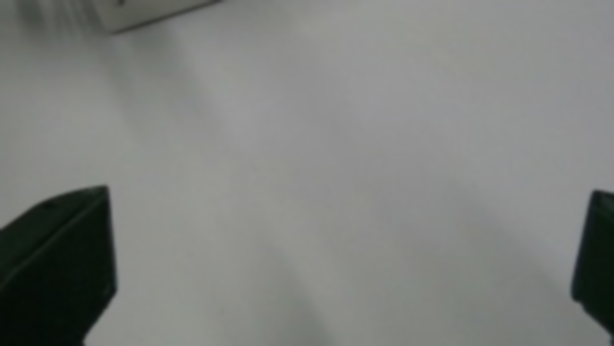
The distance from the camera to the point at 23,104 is 0.27 m.
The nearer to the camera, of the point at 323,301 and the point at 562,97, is the point at 323,301.
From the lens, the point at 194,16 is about 0.32 m away.
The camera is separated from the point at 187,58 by 0.29 m.
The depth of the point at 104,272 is 0.08 m.
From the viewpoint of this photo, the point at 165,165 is 0.24 m away.
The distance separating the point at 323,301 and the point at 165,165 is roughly 0.11 m.
